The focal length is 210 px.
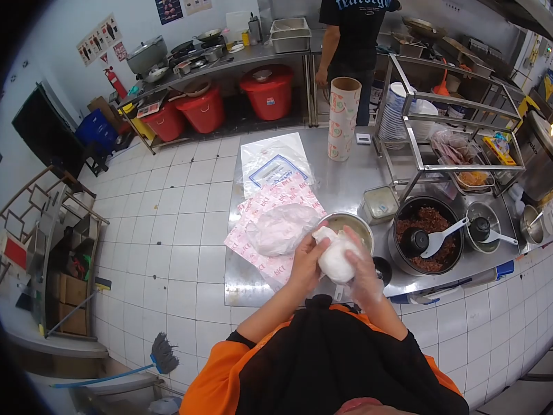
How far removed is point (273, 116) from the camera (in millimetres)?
1964

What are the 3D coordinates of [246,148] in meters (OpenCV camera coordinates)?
(-0.128, -0.239, 0.848)

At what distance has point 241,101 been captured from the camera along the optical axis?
1.896 metres

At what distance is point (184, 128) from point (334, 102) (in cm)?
200.6

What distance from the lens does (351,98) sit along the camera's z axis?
506 mm

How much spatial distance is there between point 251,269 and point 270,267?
60mm

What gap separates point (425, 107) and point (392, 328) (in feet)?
2.410

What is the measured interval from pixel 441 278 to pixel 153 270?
2051 mm

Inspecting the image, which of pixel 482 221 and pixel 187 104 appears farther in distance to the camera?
pixel 187 104

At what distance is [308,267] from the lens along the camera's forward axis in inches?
15.53

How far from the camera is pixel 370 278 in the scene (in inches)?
13.63

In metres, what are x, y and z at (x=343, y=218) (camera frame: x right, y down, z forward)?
(0.204, 0.035, 0.626)

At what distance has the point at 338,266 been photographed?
366 millimetres

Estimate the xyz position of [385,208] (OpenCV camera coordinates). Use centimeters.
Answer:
(32.9, 0.2, 58.2)

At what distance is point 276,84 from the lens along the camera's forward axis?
164.7cm

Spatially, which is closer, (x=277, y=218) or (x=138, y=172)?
(x=277, y=218)

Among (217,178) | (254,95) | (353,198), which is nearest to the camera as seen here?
(353,198)

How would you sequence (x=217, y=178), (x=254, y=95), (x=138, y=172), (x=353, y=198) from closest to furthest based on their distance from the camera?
(x=353, y=198), (x=254, y=95), (x=217, y=178), (x=138, y=172)

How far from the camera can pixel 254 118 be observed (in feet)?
6.621

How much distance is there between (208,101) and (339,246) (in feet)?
6.366

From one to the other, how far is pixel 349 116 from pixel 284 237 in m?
0.420

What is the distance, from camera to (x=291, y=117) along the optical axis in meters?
2.134

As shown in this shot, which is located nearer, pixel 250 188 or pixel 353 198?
pixel 250 188
